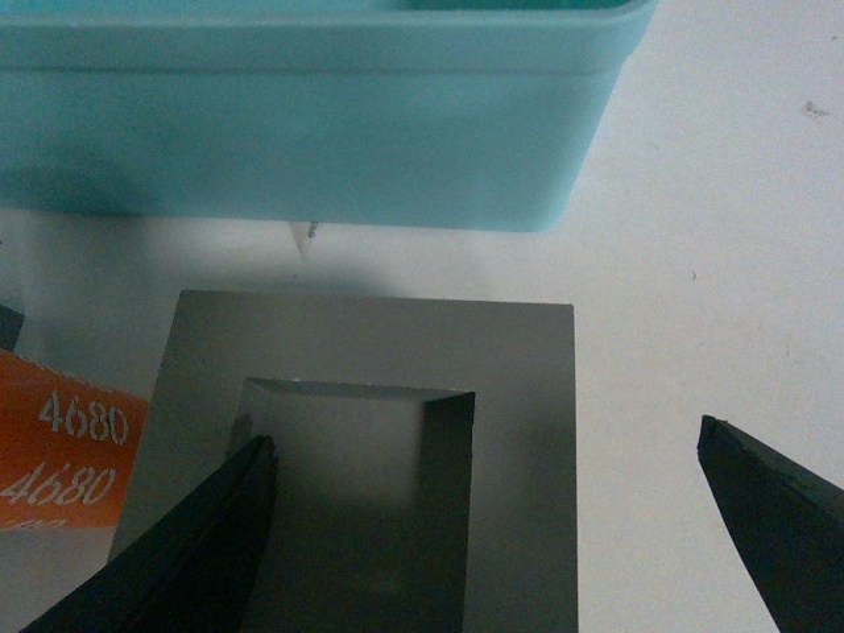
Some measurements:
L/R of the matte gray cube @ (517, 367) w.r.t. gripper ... right
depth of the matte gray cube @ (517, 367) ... 11cm
